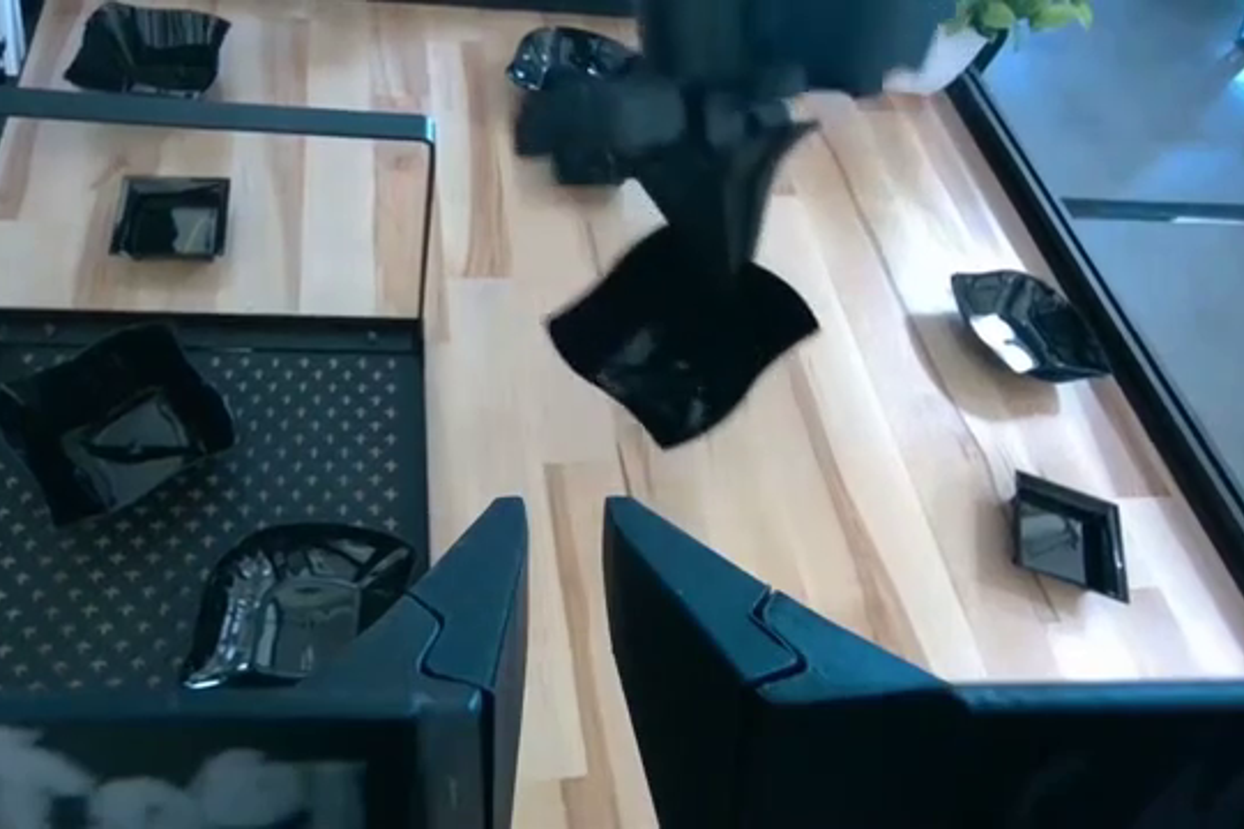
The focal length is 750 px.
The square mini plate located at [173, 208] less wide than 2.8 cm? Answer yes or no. No
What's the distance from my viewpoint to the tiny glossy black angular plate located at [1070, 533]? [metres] Approx. 0.432 m
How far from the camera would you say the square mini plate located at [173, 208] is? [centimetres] Approx. 44.9 cm
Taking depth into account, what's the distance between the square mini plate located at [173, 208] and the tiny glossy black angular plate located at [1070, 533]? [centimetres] Approx. 56.3 cm
